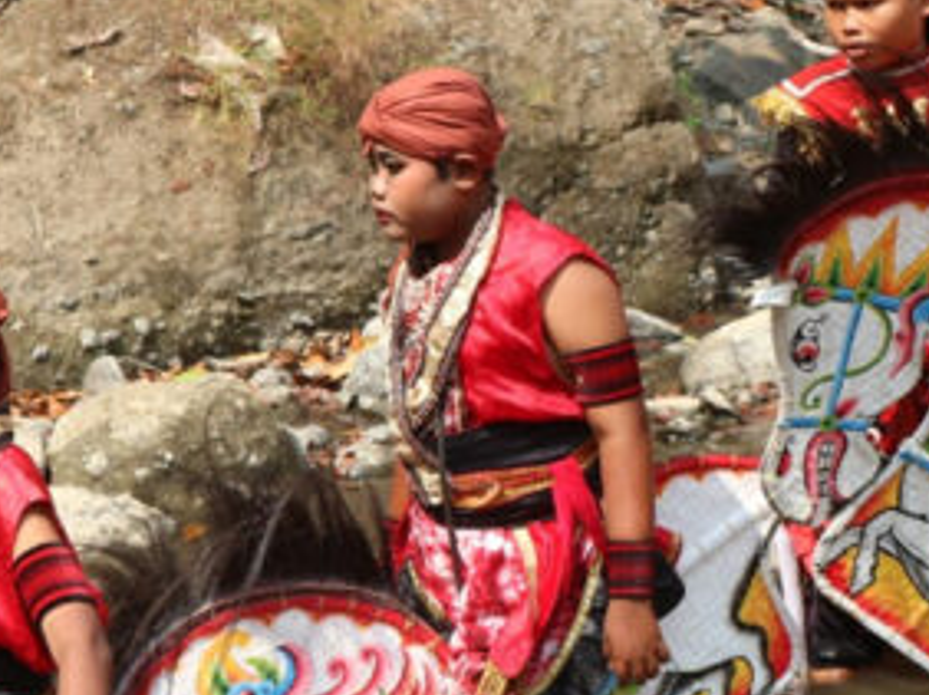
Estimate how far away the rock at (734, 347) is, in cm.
914.1
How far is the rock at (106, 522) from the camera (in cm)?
700.6
